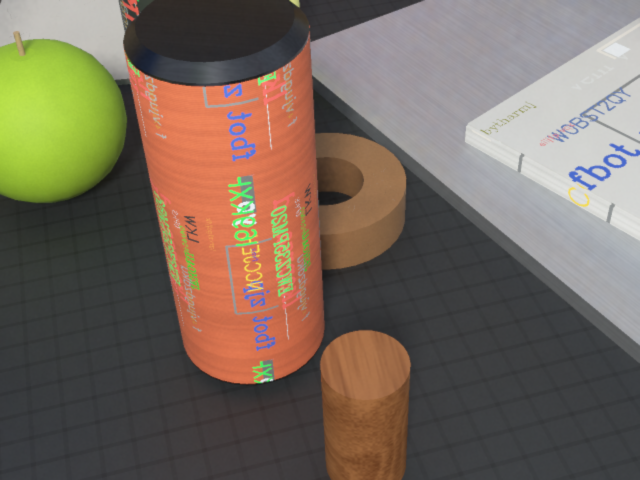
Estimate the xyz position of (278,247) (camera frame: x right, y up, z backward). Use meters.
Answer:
(-0.013, -0.002, -0.295)

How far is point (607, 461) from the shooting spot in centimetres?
31.0

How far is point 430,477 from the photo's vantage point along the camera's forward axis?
12.14 inches

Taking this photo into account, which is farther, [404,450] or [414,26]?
[414,26]

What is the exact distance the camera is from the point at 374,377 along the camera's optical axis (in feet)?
0.91

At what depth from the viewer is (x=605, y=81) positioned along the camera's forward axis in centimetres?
44.3

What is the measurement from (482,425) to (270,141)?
128mm

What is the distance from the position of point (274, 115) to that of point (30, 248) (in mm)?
178

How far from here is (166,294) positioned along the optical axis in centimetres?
37.5

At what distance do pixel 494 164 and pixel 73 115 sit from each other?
7.10 inches

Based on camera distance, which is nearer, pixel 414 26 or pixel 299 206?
pixel 299 206

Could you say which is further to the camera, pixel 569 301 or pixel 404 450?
pixel 569 301

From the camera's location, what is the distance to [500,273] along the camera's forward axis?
0.38 m

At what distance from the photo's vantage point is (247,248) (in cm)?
29.0

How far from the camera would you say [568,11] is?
0.51 m

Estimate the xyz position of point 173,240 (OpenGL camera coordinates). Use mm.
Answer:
(-46, 0, -298)

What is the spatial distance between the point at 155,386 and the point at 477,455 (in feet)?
0.38
